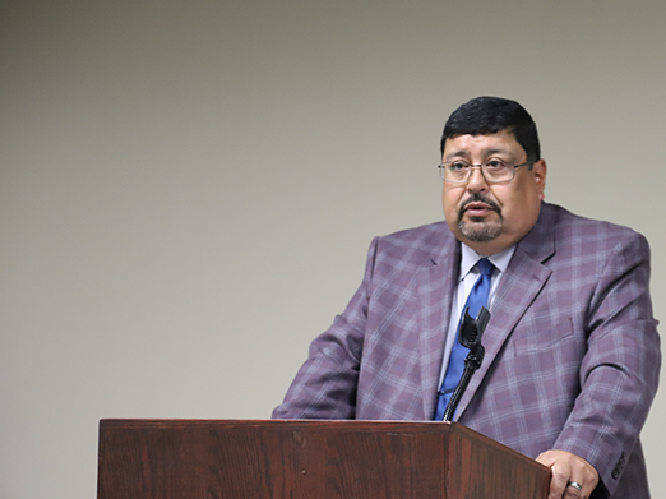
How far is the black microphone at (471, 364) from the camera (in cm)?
413.3
